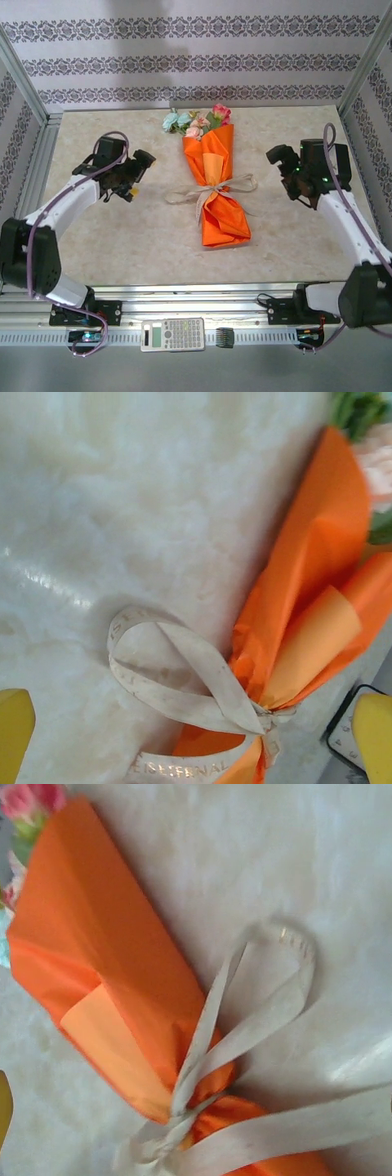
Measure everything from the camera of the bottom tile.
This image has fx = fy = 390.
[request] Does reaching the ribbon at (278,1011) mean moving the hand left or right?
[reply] Right.
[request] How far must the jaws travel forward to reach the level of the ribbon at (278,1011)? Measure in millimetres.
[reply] 142 mm.
